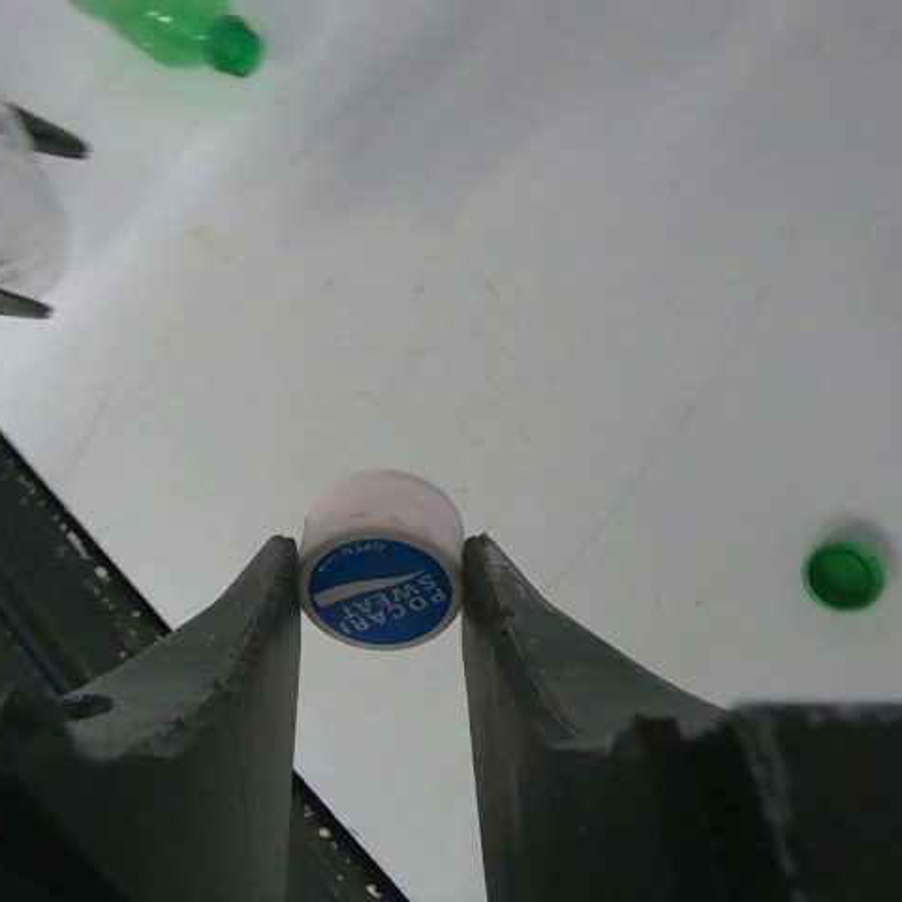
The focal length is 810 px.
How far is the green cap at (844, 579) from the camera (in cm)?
34.0
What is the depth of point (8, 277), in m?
0.266
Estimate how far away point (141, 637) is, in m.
0.419
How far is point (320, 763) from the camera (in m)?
0.383
